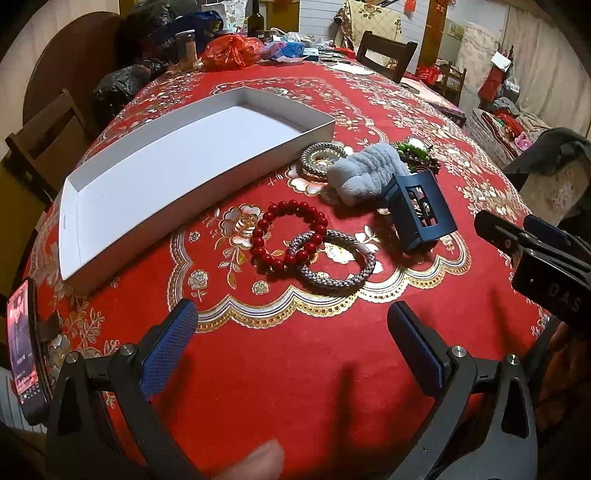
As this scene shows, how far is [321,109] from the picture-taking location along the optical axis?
348 millimetres

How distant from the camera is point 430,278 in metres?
0.17

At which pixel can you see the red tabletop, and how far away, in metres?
(295, 354), 0.135 metres

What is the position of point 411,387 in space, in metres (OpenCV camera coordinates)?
(0.083, 0.101, 0.118)

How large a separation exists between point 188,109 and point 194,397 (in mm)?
378

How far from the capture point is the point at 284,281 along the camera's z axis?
0.540 feet

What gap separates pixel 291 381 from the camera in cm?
12.4

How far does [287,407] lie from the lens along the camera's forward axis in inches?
4.48

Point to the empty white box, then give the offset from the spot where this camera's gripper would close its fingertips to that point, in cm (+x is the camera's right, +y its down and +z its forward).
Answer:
(177, 162), offset (-14.5, -13.4, 11.8)

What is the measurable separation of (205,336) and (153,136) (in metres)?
0.31

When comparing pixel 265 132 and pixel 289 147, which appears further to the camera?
pixel 265 132

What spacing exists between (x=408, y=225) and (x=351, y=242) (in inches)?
2.02

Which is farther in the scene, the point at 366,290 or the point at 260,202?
the point at 260,202

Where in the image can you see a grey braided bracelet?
(332, 262)

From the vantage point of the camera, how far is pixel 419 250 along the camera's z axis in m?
0.18

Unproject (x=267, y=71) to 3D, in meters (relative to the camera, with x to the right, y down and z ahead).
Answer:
(-0.072, -0.498, 0.528)

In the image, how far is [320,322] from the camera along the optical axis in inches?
5.81

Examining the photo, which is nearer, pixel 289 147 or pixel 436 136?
pixel 289 147

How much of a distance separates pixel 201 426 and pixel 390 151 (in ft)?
0.92

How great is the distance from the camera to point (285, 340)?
0.459 feet
